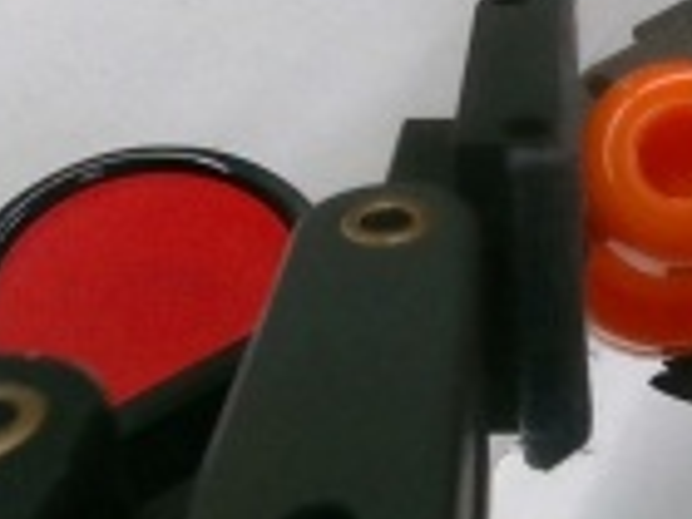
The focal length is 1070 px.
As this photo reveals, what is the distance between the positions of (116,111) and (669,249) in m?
0.169

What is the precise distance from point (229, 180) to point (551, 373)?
141 mm

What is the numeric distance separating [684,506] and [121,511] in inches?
5.94

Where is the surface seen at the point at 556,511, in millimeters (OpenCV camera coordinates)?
(39, 46, 196)

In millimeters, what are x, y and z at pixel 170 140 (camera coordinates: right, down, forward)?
(-35, -26, 239)

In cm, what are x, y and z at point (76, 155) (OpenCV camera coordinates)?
(-5.3, -2.2, 23.6)

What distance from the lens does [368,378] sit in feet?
0.208

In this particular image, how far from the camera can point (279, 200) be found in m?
0.215

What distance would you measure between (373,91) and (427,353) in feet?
0.619

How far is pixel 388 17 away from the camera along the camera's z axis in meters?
0.261

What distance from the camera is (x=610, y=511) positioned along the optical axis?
196mm

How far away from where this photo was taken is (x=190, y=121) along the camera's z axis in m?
0.242

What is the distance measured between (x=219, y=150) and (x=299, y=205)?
1.24 inches

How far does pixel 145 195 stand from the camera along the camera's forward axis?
21.6cm

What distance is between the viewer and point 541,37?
93 mm

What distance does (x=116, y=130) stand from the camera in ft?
0.788

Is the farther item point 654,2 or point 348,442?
point 654,2

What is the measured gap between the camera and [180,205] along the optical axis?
21.5 cm
